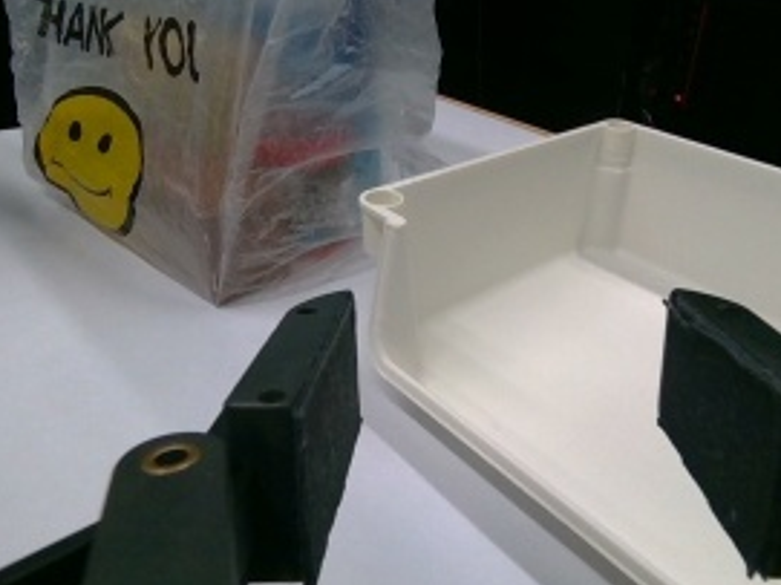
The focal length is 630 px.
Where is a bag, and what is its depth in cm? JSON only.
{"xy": [220, 105], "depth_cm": 29.4}
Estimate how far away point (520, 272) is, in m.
0.366
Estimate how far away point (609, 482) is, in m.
0.247
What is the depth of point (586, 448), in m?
0.261
